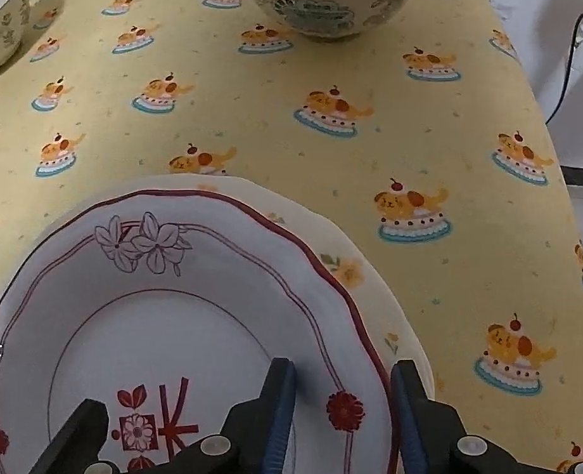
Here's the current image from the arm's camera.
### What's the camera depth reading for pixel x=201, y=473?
6.5 centimetres

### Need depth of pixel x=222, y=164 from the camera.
21.0 centimetres

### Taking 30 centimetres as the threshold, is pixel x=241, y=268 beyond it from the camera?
No

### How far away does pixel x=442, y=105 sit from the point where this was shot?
21.7 centimetres

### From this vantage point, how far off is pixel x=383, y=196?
19.4 centimetres

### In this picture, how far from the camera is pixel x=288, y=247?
11.3 centimetres

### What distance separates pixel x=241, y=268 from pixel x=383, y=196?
10.1 centimetres

